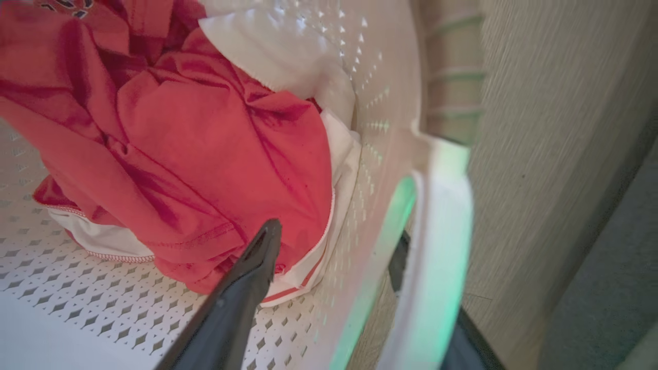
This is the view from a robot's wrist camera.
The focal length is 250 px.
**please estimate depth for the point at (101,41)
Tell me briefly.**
0.140 m.

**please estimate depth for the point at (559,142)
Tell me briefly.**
0.179 m.

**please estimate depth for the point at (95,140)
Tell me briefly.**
0.145 m.

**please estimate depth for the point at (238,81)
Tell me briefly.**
0.164 m.

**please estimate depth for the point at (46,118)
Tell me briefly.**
0.132 m.

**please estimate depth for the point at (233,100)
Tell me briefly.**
0.160 m.

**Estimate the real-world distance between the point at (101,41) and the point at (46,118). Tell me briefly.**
About 0.052 m apart.

